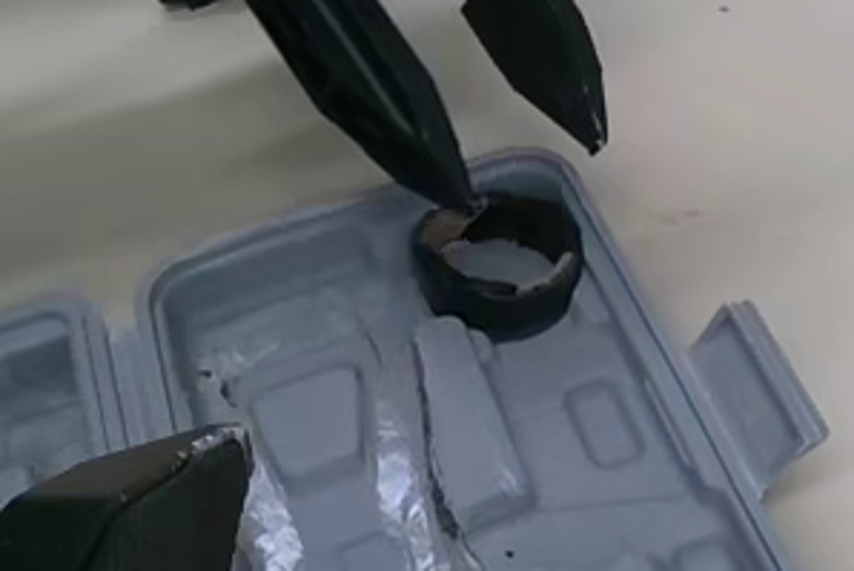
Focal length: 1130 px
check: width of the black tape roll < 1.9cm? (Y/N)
N.
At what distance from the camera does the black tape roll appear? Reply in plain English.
It's 28.2cm away.
